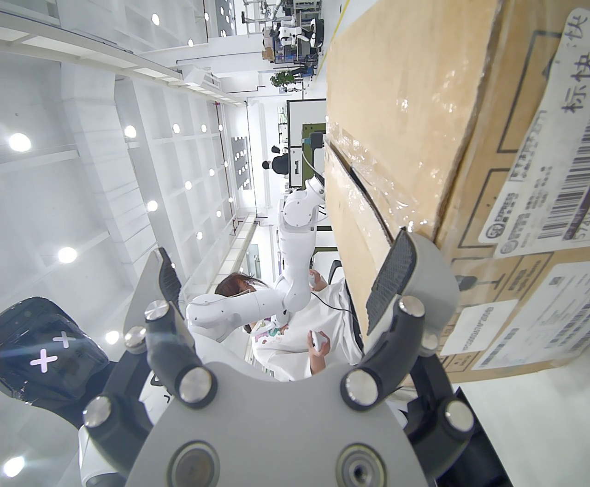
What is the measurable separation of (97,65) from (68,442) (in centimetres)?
584.2

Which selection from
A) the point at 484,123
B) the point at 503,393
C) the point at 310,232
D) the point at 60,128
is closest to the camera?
the point at 484,123

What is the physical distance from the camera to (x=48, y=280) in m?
3.22

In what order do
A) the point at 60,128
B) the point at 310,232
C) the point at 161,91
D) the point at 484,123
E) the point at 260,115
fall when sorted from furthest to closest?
1. the point at 260,115
2. the point at 161,91
3. the point at 60,128
4. the point at 310,232
5. the point at 484,123

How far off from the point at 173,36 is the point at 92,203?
471.0 centimetres

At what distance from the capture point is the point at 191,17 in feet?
19.08

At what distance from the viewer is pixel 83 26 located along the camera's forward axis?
3.20 m

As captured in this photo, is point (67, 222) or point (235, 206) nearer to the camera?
point (67, 222)

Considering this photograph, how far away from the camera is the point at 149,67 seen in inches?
168.09

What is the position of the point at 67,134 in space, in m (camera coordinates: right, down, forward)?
(-3.740, -1.686, 3.547)

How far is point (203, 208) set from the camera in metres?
6.66

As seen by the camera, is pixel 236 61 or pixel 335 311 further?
pixel 236 61

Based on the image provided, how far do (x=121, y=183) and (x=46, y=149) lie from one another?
1.24m

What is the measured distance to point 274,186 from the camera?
7.23m

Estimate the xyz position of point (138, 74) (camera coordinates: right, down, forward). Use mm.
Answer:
(-3099, -3337, 4433)

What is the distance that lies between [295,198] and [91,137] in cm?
500.1

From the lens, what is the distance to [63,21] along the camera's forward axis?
113.61 inches

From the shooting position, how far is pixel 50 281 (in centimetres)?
324.5

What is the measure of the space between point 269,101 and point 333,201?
25.416 ft

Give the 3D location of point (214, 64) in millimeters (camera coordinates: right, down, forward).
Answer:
(-1940, -4550, 5797)

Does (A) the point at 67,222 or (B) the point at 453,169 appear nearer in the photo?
(B) the point at 453,169

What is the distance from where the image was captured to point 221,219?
24.228 ft

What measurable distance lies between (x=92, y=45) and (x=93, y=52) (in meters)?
0.10
